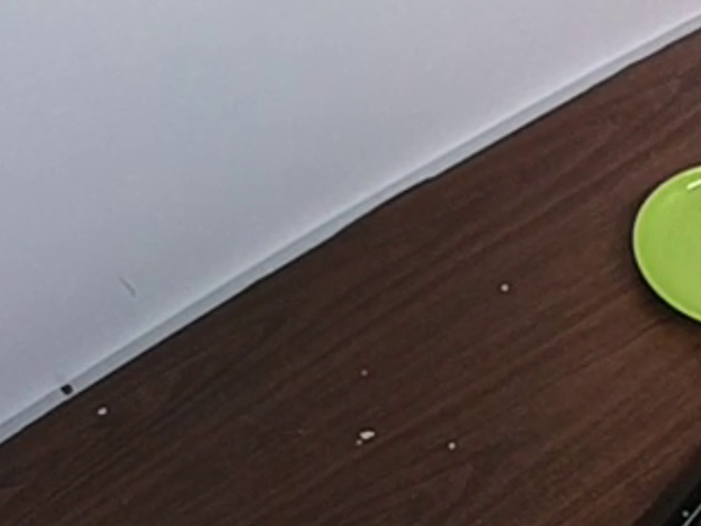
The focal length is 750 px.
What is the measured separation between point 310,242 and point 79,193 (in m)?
0.18

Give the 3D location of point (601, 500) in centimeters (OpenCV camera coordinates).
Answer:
(13.7, 13.0, 38.3)

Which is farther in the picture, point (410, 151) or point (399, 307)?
point (410, 151)

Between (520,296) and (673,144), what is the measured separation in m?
0.19

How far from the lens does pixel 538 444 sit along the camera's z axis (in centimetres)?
41.9

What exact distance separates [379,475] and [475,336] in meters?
0.11

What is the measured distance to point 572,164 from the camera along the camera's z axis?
22.28 inches

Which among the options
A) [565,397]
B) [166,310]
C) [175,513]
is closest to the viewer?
[565,397]

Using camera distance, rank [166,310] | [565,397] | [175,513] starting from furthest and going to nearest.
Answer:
1. [166,310]
2. [175,513]
3. [565,397]

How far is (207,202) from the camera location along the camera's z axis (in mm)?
565

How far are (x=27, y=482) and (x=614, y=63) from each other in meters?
0.60

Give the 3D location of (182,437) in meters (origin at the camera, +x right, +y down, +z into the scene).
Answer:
(-0.117, 0.120, 0.505)

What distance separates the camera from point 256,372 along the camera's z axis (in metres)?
0.52

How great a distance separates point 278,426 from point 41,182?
0.23 m

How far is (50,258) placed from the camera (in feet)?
1.74

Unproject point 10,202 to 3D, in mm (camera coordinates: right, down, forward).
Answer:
(-238, -44, 492)

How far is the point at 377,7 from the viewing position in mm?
534

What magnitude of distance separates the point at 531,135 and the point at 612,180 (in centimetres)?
8.9

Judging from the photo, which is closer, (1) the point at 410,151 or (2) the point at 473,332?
(2) the point at 473,332

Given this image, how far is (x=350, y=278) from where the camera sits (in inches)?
21.93

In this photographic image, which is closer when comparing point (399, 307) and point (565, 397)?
point (565, 397)

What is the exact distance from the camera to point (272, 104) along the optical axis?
21.35 inches

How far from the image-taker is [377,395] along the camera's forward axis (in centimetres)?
47.9
